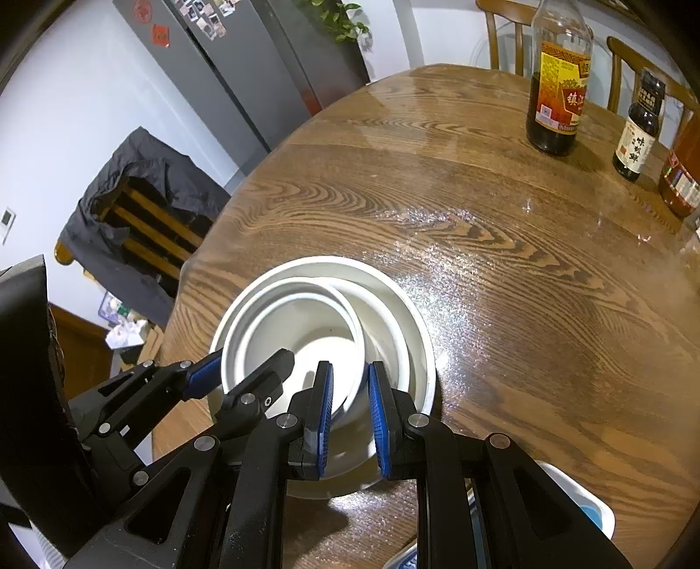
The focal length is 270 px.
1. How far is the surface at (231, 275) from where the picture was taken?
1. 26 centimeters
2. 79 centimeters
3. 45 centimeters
1
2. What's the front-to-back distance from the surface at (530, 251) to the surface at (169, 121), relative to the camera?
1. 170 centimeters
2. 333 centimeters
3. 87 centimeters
3
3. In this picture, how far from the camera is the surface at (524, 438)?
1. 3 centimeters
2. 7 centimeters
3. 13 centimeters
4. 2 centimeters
3
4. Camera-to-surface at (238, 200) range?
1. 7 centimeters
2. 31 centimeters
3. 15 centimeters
2
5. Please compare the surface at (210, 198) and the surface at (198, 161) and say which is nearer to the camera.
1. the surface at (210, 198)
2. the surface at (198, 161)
1
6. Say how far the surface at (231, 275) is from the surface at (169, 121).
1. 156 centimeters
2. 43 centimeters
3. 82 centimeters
1
